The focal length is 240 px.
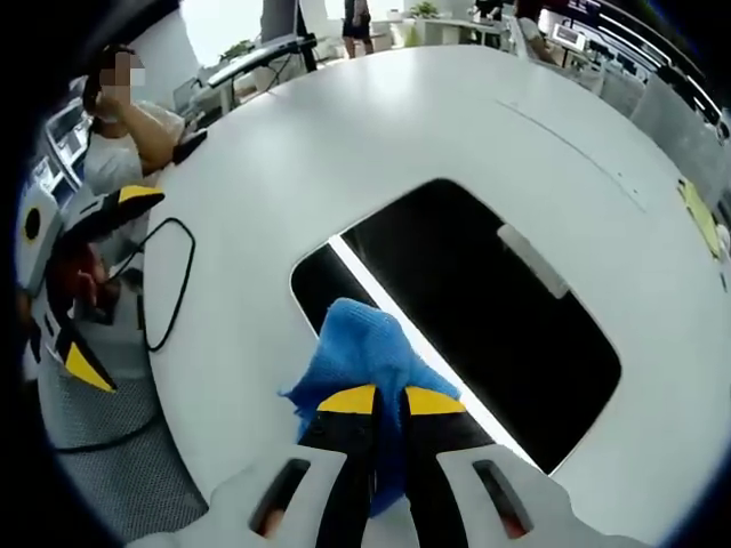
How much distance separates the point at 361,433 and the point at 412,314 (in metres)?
0.087

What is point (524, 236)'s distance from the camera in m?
0.160

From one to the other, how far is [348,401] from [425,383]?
0.043m

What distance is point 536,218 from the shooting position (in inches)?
6.79

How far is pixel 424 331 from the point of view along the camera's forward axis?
14.1 centimetres

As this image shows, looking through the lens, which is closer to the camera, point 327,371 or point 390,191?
point 327,371

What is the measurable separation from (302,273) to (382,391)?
103 mm

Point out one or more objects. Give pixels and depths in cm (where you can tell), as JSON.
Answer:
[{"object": "black cable", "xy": [190, 266]}, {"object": "dark rectangular mirror", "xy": [480, 296]}, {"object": "white round table", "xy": [344, 126], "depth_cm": 26.2}, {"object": "crumpled blue cloth", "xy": [360, 347], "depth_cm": 11.7}, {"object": "seated person", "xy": [115, 126]}]

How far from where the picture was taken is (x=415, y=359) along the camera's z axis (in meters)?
0.117

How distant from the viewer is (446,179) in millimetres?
192

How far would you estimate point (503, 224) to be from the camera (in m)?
0.167

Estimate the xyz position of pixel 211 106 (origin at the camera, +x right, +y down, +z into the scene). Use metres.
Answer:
(-1.631, -1.679, 1.449)

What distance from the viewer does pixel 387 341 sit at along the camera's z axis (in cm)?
11.5

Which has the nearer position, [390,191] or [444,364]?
[444,364]

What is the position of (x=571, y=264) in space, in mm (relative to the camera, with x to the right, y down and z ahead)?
(156, -12, 151)

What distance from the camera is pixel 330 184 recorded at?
213 millimetres

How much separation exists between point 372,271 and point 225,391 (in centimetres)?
14.5

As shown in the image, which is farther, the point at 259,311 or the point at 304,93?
the point at 304,93
